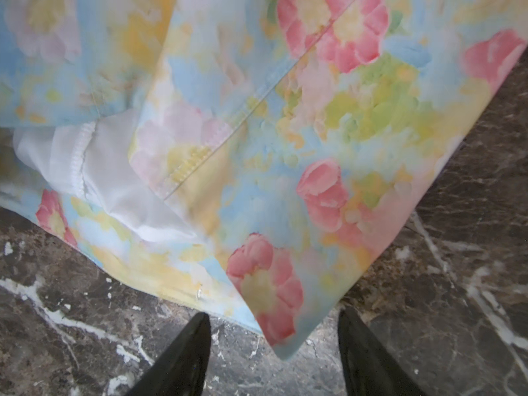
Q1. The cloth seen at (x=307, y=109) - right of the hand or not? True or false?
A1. True

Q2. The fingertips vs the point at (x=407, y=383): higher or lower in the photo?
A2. Higher

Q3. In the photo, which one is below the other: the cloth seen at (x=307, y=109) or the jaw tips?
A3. The jaw tips

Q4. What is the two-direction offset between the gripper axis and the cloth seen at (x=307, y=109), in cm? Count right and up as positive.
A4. (1.7, 7.3)

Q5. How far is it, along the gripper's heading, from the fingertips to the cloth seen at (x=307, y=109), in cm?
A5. 6.9

